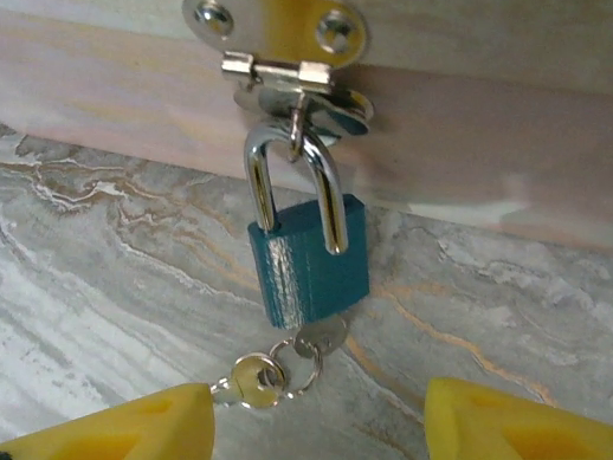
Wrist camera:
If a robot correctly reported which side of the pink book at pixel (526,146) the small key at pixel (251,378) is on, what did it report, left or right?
left
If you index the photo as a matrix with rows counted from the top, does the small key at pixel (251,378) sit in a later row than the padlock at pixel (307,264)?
yes
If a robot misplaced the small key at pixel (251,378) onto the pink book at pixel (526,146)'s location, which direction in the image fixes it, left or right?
left
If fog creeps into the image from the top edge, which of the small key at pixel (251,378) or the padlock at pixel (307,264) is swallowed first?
the padlock
